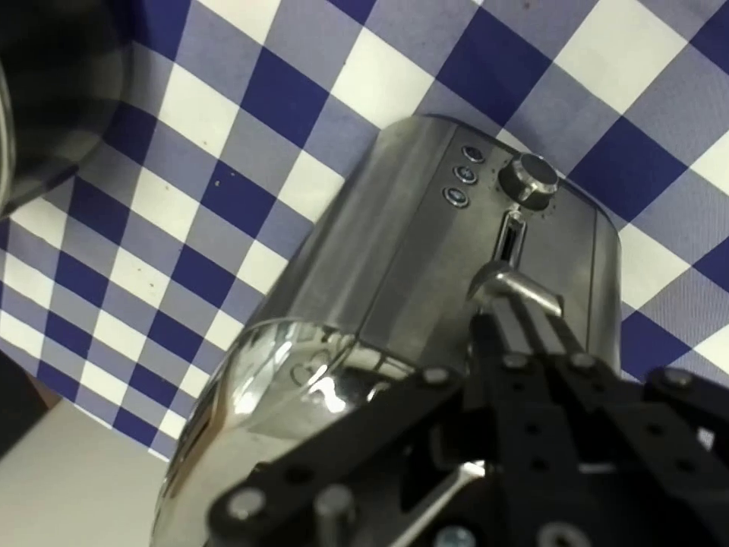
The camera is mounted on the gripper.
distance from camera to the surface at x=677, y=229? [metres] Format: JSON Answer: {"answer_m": 0.289}
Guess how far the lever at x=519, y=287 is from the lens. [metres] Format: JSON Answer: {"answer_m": 0.170}
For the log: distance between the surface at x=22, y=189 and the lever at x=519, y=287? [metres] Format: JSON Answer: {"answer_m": 0.252}
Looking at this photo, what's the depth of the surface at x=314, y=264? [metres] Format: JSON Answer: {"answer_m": 0.208}
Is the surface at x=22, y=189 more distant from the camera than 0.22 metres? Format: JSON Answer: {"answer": true}
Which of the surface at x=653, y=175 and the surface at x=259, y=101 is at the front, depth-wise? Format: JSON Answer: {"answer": "surface at x=653, y=175"}
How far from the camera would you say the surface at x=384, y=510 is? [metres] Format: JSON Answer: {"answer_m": 0.105}
